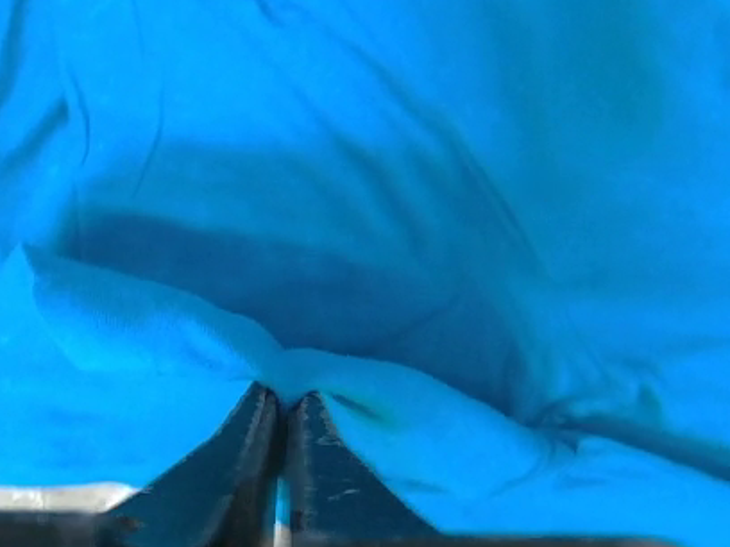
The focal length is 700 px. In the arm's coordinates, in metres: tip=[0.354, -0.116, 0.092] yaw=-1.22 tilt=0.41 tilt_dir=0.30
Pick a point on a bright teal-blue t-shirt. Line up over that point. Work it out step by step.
Bright teal-blue t-shirt: at (467, 161)
Spot straight below the gripper: (294, 258)
Gap right in the image ≈ 0.051 m
Gap up in the image ≈ 0.030 m
Image right, in the arm's axes = (cos(yaw), sin(yaw)) = (cos(-1.22), sin(-1.22)) = (0.344, -0.939)
Image up, in the arm's axes = (-sin(yaw), cos(yaw)) = (0.939, 0.344)
Move = gap right × image right + gap up × image up = 0.051 × (0.344, -0.939) + 0.030 × (0.939, 0.344) = (0.046, -0.038) m
New position = tip + move = (0.354, -0.116) + (0.046, -0.038) = (0.400, -0.154) m
Distance to move = √(0.046² + (-0.038)²) = 0.060 m
Lined up before moving (within 0.02 m)? 0.060 ≥ 0.02, so no
